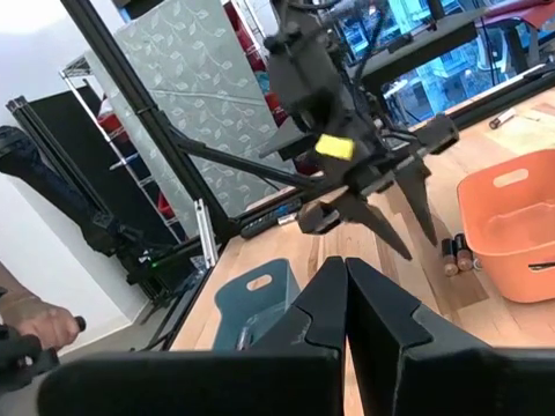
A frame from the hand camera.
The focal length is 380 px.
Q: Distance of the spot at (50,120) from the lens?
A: 238.1 cm.
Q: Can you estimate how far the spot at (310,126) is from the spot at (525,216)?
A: 23.5 cm.
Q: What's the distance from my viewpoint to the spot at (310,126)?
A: 36.2 cm.
